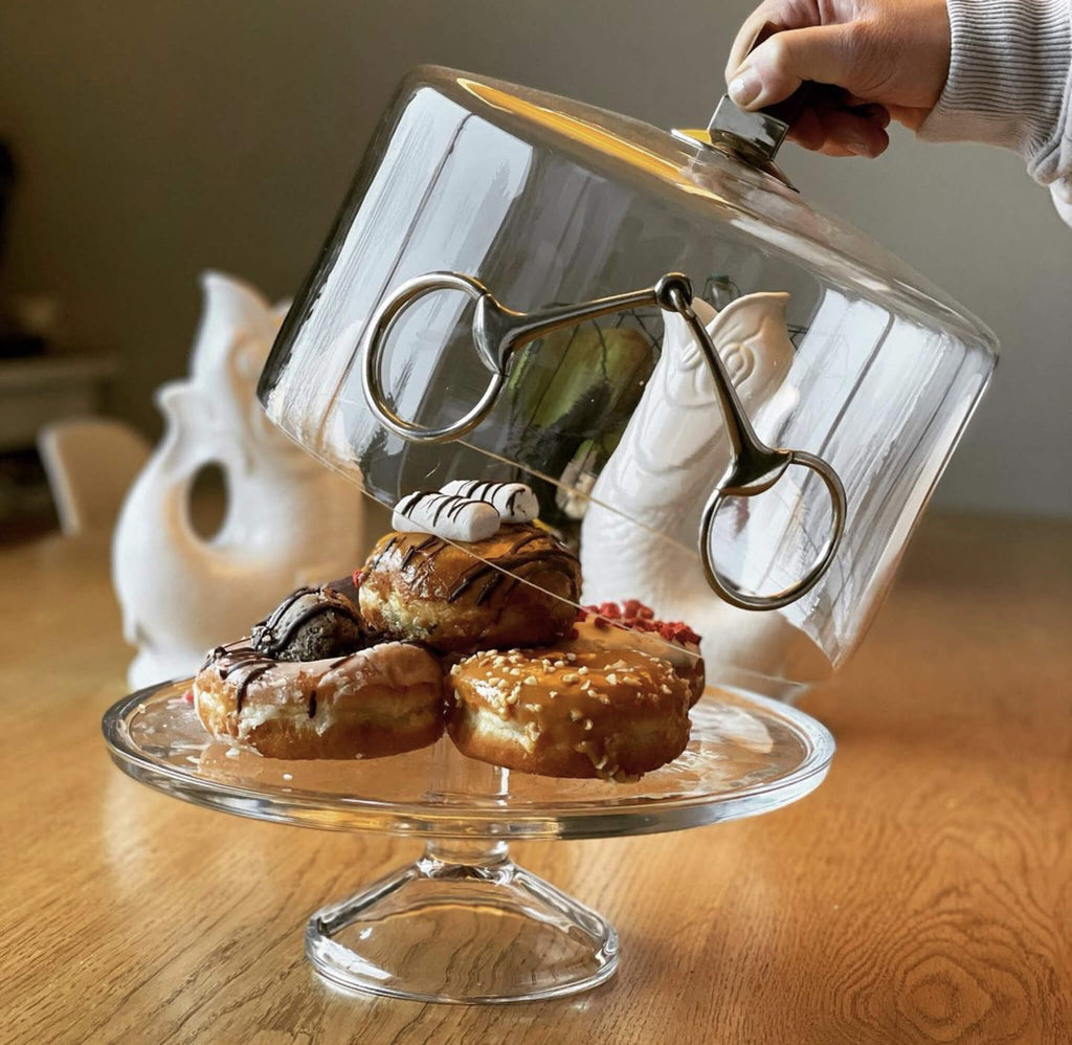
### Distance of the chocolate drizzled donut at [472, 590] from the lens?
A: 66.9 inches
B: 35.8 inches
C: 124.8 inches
B

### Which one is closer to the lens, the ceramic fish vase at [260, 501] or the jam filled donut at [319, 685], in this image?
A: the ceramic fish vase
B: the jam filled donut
B

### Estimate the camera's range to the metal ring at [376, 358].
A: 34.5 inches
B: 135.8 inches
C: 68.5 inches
A

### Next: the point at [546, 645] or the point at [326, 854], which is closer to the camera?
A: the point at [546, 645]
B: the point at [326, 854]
A

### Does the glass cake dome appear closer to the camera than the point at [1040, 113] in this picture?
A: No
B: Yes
B

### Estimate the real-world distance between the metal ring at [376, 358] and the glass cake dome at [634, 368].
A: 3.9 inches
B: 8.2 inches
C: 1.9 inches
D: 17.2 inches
A

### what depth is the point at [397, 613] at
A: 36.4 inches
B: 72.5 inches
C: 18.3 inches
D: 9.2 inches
A

